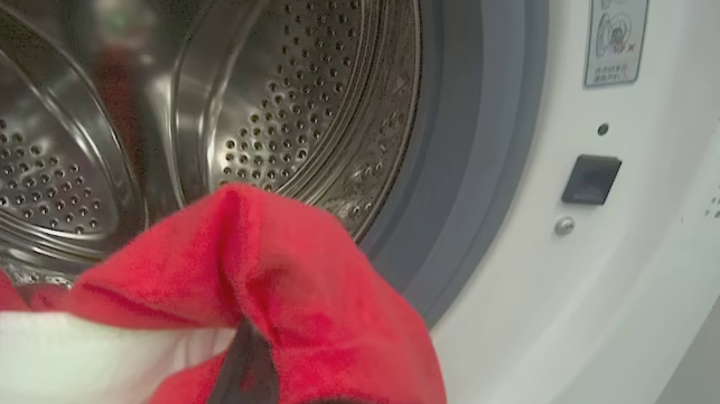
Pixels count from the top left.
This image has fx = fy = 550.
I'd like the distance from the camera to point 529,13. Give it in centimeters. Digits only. 20.9
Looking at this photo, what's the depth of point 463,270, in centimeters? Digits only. 25.2
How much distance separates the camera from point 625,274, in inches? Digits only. 10.7
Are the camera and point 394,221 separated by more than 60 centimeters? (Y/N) N
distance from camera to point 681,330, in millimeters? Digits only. 297
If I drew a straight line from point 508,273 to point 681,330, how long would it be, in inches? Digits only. 4.1
